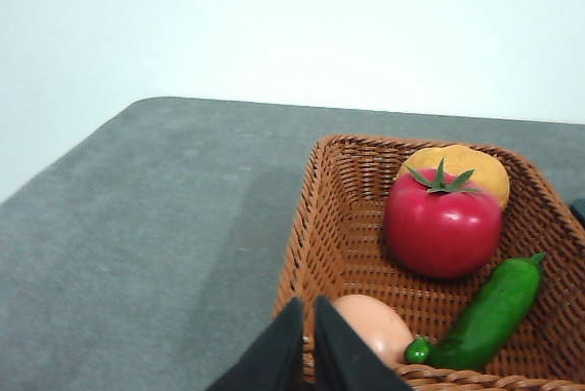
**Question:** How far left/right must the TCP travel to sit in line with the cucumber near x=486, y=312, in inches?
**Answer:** 4.1in to the right

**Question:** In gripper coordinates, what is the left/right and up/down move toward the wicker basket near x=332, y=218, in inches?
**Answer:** 0.7in to the right and 2.8in down

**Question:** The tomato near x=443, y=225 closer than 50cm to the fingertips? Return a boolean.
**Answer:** true

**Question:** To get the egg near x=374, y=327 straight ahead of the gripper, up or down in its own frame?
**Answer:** down

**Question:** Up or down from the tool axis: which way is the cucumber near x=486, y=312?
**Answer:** down

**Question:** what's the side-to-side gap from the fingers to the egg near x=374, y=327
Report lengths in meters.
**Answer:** 0.033m to the right

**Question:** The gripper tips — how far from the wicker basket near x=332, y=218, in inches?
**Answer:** 9.6in

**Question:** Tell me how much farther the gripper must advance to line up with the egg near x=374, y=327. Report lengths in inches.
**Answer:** 3.9in

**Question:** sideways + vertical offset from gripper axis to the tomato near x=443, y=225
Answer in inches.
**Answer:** 3.4in to the right and 2.1in down

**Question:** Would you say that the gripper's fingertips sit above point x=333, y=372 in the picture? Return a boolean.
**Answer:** true

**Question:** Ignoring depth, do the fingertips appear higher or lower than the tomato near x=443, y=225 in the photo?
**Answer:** lower

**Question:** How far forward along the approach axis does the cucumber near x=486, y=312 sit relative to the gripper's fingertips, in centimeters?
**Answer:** 13.0cm

